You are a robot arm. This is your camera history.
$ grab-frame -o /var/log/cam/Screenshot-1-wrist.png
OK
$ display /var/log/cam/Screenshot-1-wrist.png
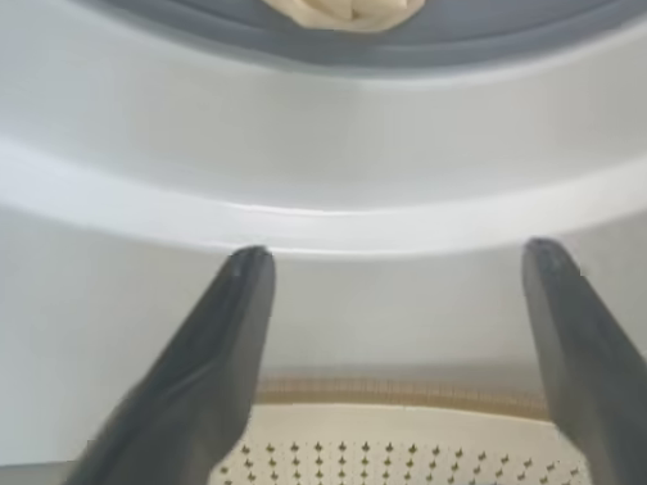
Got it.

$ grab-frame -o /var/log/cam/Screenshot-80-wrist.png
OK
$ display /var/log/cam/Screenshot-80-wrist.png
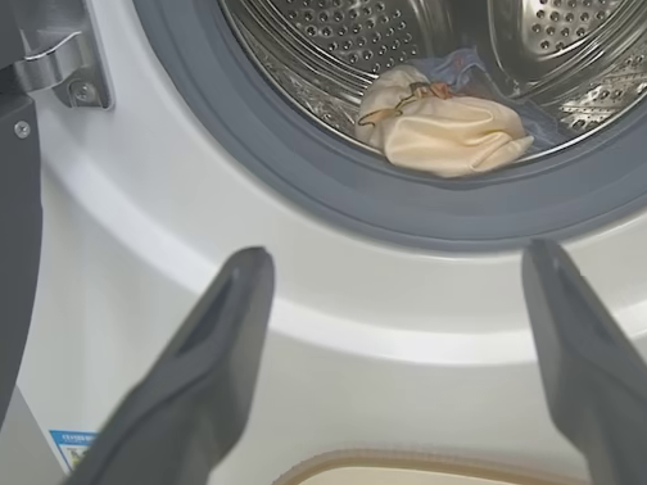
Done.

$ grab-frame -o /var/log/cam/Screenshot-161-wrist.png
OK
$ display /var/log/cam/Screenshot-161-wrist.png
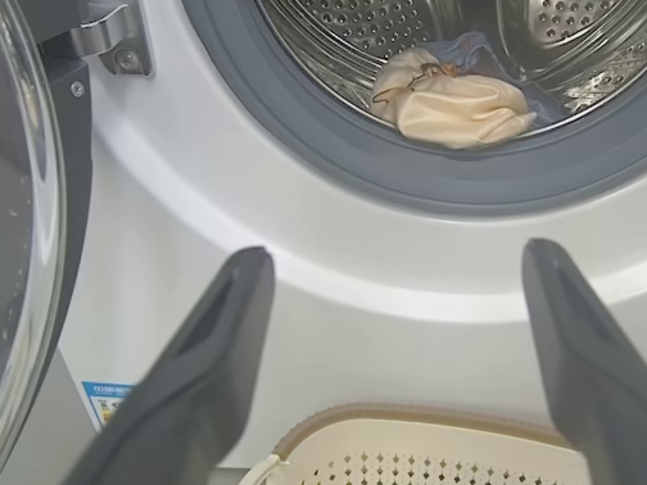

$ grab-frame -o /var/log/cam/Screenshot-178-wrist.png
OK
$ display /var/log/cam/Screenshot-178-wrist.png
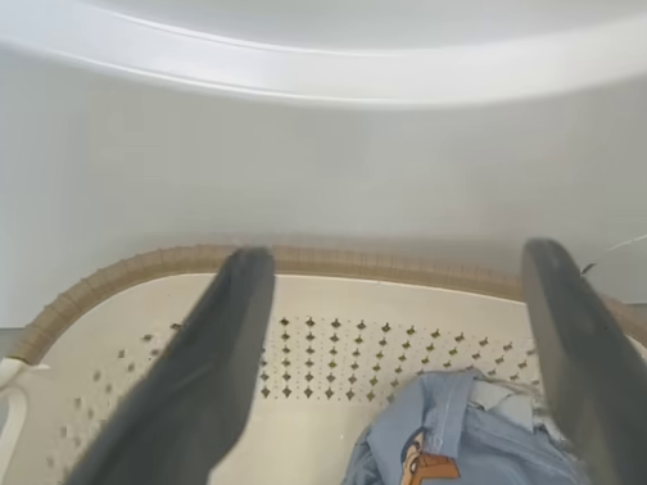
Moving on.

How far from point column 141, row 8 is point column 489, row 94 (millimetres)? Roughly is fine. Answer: 116 millimeters
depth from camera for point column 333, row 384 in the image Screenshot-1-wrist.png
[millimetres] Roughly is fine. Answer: 322 millimeters
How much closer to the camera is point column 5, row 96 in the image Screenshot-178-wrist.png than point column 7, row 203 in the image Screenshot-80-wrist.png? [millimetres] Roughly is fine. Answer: 73 millimeters
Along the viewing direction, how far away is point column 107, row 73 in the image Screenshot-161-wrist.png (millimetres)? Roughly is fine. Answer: 364 millimeters
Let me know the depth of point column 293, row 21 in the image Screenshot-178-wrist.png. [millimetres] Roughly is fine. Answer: 198 millimeters
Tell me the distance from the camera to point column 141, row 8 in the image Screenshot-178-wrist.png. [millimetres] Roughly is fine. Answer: 193 millimeters
